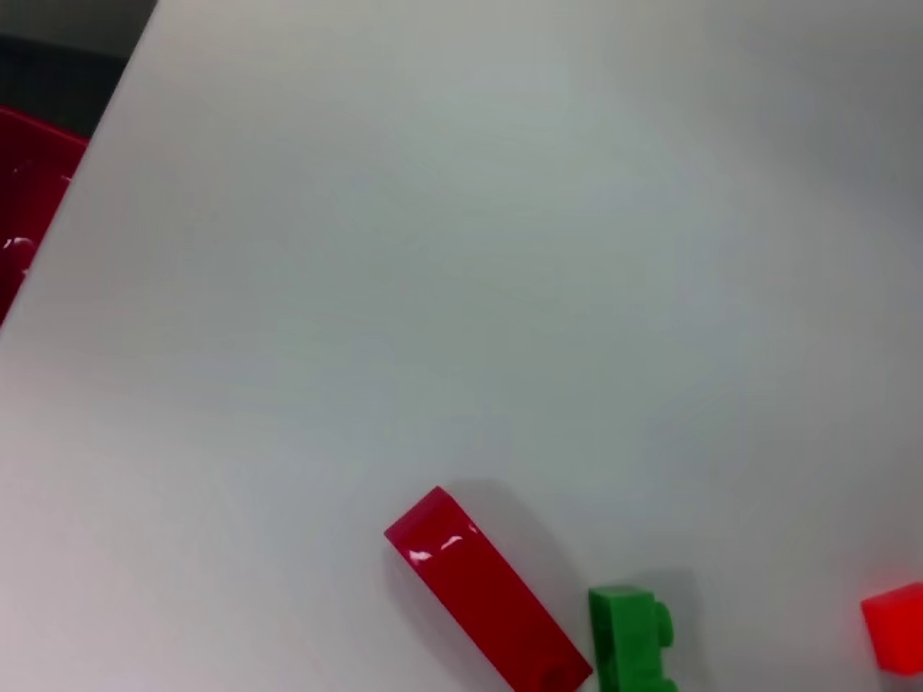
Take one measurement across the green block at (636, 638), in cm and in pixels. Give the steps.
Real size ≈ 1.6 cm
Edges: (593, 642), (672, 636)
Apparent size = √((672 − 593)² + (642 − 636)²) = 79 px
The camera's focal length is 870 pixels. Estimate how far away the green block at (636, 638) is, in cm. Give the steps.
Distance = focal length × real size ÷ apparent size = 870 × 1.6 ÷ 79 = 17.6 cm
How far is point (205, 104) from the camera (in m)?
0.192
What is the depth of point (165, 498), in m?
0.179
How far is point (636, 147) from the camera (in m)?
0.204
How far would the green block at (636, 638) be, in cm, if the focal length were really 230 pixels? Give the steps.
Distance = focal length × real size ÷ apparent size = 230 × 1.6 ÷ 79 = 4.7 cm
